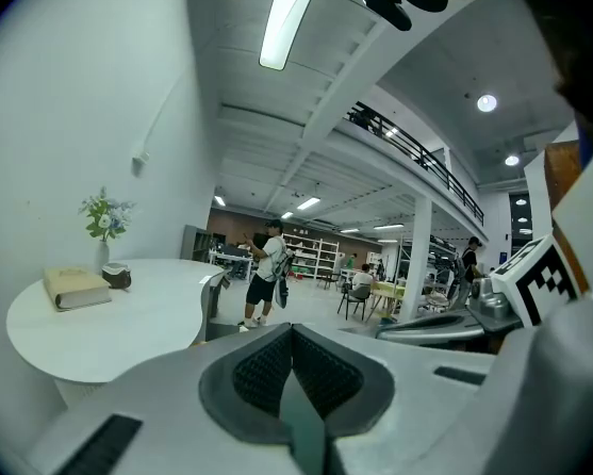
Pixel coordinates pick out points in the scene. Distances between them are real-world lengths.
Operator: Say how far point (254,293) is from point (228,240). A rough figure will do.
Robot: 3.2 m.
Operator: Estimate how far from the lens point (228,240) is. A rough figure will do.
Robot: 4.8 m.
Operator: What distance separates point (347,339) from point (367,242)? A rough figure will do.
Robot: 5.8 m.
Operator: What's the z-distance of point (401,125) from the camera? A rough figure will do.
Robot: 2.4 m.
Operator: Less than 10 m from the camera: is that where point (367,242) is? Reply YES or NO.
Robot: YES.
